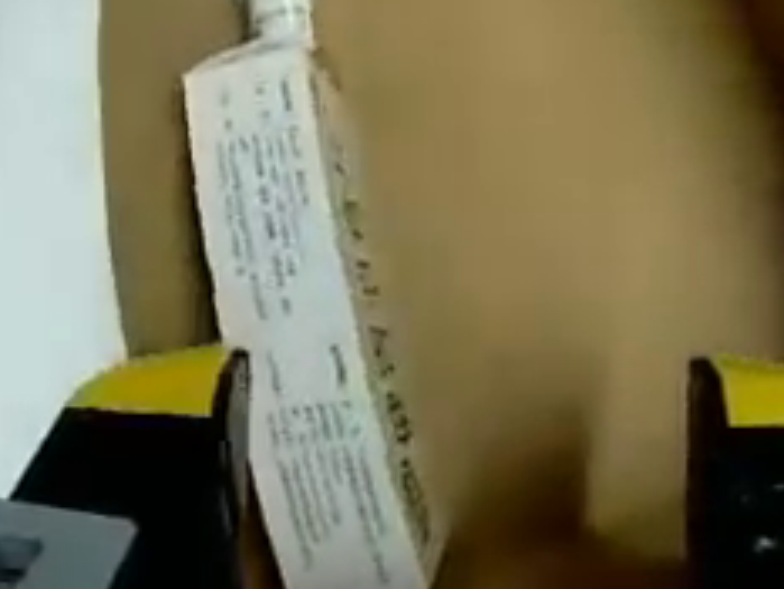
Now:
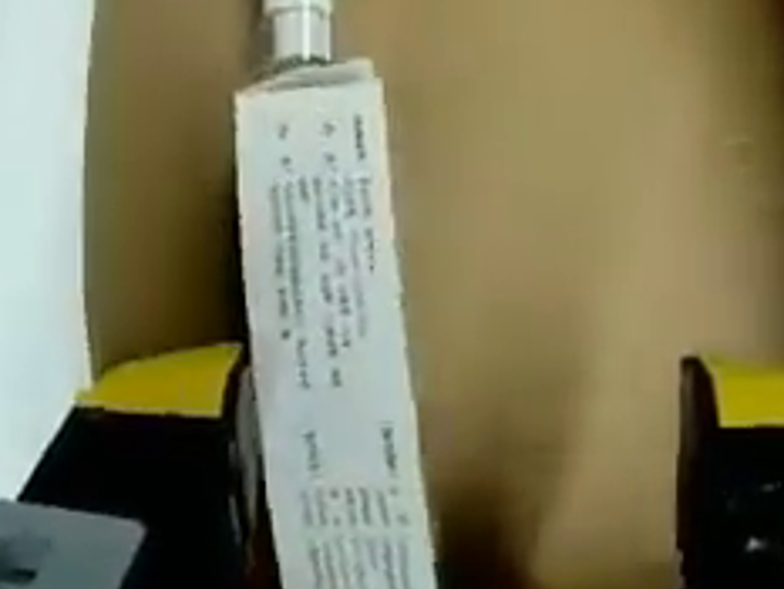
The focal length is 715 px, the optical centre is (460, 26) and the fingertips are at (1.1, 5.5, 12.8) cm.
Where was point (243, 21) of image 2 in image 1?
[234, 30]
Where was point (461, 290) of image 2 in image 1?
[452, 258]
